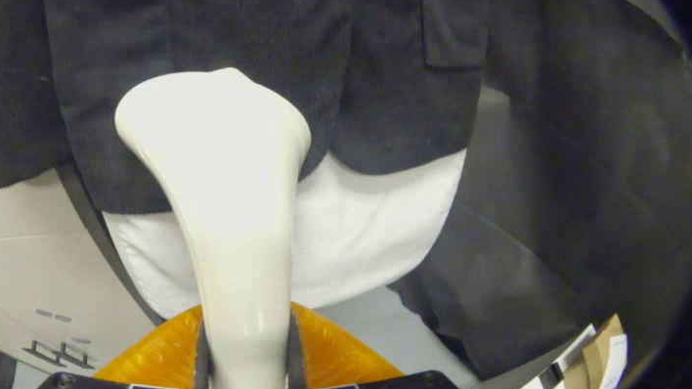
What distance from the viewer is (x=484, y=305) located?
838mm

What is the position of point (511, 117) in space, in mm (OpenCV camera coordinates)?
(458, -214, 726)

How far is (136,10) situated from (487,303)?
40.55 inches

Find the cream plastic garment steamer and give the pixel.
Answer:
(224, 195)

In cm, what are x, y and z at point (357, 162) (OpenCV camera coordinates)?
(0.9, -2.8, 24.8)

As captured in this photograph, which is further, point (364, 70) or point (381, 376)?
point (364, 70)

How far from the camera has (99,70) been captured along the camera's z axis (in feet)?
0.40

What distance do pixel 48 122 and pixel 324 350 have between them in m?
0.23

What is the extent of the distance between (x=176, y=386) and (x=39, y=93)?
209 mm

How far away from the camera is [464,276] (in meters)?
0.92

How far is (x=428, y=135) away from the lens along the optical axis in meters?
0.26

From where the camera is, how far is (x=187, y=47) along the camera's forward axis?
0.460 feet

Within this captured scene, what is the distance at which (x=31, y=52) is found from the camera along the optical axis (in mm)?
97

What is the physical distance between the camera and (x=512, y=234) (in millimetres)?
772

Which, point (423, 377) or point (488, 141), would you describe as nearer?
point (423, 377)

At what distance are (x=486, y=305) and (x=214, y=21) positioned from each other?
0.99 metres

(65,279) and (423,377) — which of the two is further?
(65,279)

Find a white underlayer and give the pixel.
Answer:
[363, 235]

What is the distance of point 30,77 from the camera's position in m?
0.11
